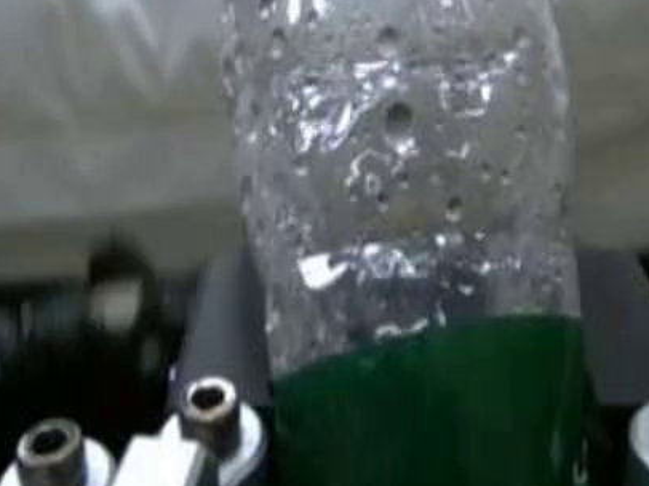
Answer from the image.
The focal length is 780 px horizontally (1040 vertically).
- Where along the depth axis is the spot at (608, 13), counting from the camera? In cm, please. Answer in a sentence.
- In this image, the depth of the spot at (608, 13) is roughly 48.3 centimetres.
- What's the depth to the spot at (3, 135)? In cm, please. Answer in a sentence.
- The image puts the spot at (3, 135) at a depth of 47.3 centimetres.
- Need depth of the spot at (106, 130) from the camera. In cm, please. Answer in a sentence.
- In this image, the depth of the spot at (106, 130) is roughly 47.8 centimetres.
- How far away does the spot at (159, 207) sit from the point where this was shot? In cm, please. Answer in a sentence.
- The spot at (159, 207) appears at a camera distance of 50.8 centimetres.
